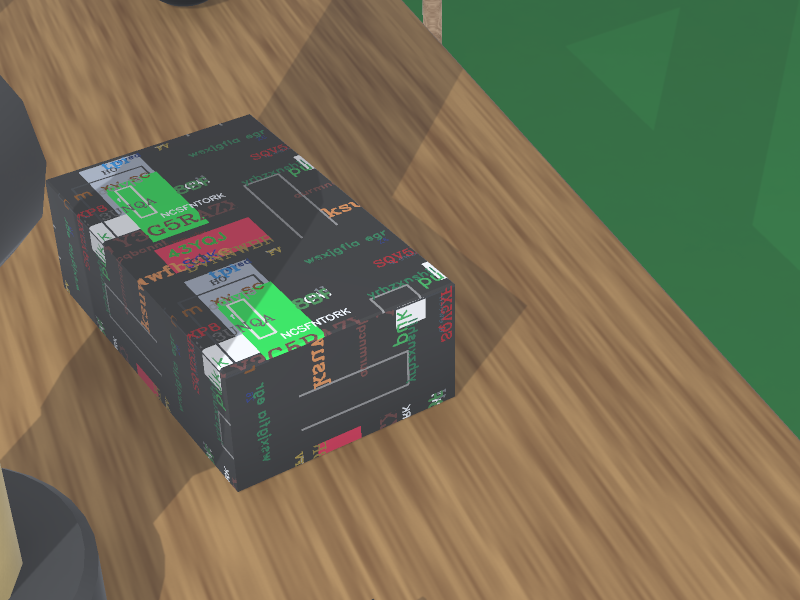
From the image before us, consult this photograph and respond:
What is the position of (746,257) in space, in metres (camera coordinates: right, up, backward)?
(0.418, 0.051, -1.903)

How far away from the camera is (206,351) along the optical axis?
0.568 m

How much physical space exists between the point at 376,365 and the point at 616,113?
1.652m

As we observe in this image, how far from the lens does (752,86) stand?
225.0cm

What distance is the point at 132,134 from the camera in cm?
81.0

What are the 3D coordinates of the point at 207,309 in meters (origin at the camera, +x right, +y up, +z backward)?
(-0.072, -0.004, -0.588)

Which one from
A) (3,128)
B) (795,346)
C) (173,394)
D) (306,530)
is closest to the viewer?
(3,128)

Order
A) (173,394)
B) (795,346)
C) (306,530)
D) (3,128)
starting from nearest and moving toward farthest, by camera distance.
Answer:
1. (3,128)
2. (306,530)
3. (173,394)
4. (795,346)

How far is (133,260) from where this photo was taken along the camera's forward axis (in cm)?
61.6

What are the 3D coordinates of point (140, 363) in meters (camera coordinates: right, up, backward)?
(-0.105, -0.026, -0.639)

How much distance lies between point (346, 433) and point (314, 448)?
14 millimetres

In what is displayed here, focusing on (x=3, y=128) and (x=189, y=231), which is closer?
(x=3, y=128)

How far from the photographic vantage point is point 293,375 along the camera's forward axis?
0.575m

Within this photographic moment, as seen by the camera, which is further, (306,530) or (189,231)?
(189,231)

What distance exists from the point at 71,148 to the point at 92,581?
34.1 centimetres

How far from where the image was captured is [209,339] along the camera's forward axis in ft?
1.881

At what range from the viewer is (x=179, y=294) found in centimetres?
59.7

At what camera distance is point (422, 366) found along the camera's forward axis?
61.2 centimetres

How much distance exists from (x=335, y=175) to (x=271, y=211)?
134 millimetres

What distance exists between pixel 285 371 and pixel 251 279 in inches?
1.92

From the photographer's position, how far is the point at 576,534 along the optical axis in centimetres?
56.9

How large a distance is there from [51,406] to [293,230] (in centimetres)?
12.0
